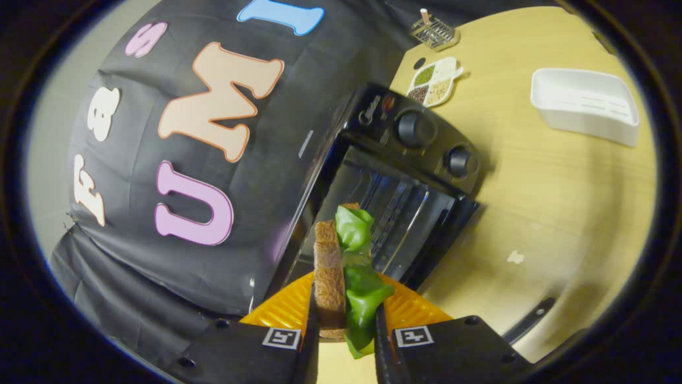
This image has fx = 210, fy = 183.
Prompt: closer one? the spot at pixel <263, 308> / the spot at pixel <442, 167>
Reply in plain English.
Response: That would be the spot at pixel <263, 308>.

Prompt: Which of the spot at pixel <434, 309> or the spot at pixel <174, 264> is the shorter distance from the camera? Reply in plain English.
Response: Looks like the spot at pixel <434, 309>.

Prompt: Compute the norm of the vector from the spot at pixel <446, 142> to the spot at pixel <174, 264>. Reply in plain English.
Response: 95.6 cm or so.

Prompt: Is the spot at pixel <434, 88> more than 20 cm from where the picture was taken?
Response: yes

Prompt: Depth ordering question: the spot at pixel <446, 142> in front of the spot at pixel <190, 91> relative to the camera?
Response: yes

